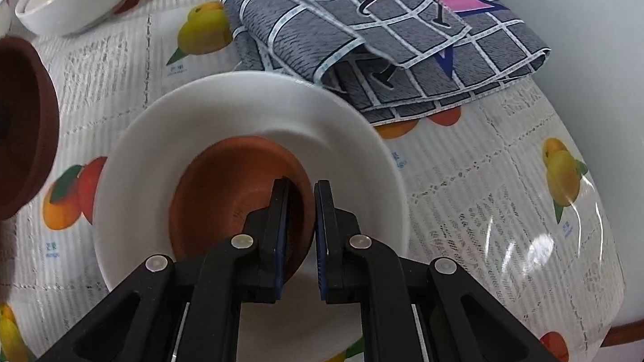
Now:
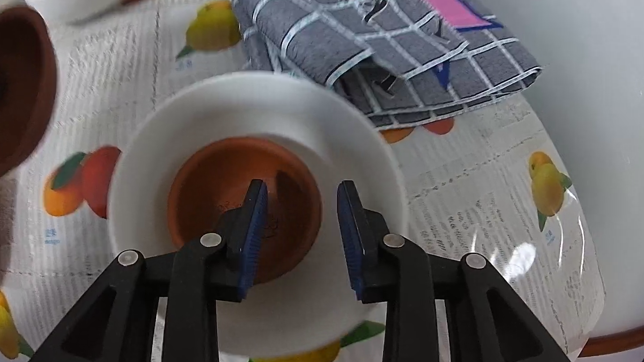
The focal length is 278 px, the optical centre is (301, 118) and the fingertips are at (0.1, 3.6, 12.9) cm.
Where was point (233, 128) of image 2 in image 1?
[227, 130]
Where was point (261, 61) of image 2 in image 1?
[251, 60]
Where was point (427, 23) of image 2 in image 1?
[425, 10]
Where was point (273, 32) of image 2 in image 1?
[259, 28]
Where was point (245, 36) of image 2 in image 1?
[234, 35]
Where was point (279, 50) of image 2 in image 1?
[266, 46]
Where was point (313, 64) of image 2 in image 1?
[299, 58]
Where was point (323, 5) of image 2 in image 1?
out of view
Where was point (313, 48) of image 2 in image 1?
[298, 41]
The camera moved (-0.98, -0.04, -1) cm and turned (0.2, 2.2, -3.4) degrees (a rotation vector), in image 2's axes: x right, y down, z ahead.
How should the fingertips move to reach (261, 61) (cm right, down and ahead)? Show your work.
Same point in image 1: (251, 60)
Lens distortion: small
Without the rotation = (251, 60) rotated by (-0.2, -2.2, 3.4) degrees = (243, 57)
Parallax in x = 243 - 261 = -18 px
Pixels from centre = 243 - 301 = -58 px
Depth = (focal length · move right - pixels from centre · move ahead) / parallax = (278 · (-0.98) - (-58) · (-1)) / (-18) = (-272.44 - 58) / (-18) = -330.44 / (-18) = 18.4 cm
Right of the camera = (x - centre x) · depth / focal length = (261 - 301) · 18.4 / 278 = -2.6 cm
Down from the camera = (y - centre y) · depth / focal length = (61 - 118) · 18.4 / 278 = -3.8 cm
From the fingertips = (right, down, depth) - fingertips = (-2.6, -3.8, 18.4) - (0.1, 3.6, 12.9) = (-2.7, -7.4, 5.5) cm
If I closed now, would that point be between the fingertips? no
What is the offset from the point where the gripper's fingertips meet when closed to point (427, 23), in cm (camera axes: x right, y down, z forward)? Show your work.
Same point in image 1: (425, 10)
Lens distortion: too large to triangulate
Depth by eye ≈ 22.2 cm
Right of the camera ≈ 11.3 cm
Down from the camera ≈ -8.6 cm
From the fingertips = (right, down, depth) - fingertips = (11.3, -8.6, 22.2) - (0.1, 3.6, 12.9) = (11.2, -12.2, 9.3) cm
If I closed now, would that point be between the fingertips? no
